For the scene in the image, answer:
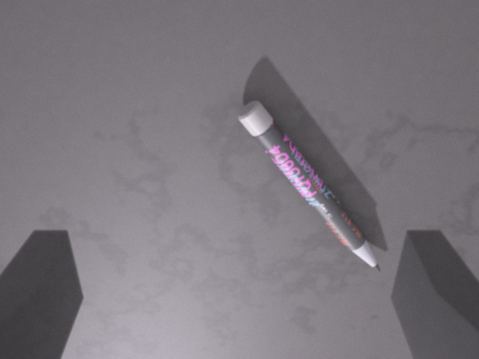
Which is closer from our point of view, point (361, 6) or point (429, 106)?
point (361, 6)

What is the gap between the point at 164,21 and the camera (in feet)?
0.655

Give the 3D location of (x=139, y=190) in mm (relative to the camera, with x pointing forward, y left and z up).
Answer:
(245, 52, -6)

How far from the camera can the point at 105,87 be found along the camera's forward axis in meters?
0.215

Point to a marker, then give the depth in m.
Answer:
(305, 179), 0.227 m

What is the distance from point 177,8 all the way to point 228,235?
0.399 feet

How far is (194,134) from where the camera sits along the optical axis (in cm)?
22.8

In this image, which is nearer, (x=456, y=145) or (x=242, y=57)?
(x=242, y=57)

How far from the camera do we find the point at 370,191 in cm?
24.4

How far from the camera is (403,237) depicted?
260 mm

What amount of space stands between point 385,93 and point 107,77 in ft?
0.414

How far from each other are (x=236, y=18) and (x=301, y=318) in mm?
186

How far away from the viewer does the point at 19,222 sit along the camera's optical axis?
0.257 m

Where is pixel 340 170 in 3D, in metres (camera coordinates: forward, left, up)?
(0.238, -0.051, 0.004)

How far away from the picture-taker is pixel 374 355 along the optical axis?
313 mm

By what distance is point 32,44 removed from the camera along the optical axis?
0.205 meters

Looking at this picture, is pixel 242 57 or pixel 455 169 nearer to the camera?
pixel 242 57

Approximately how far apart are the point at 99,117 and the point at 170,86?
38 millimetres
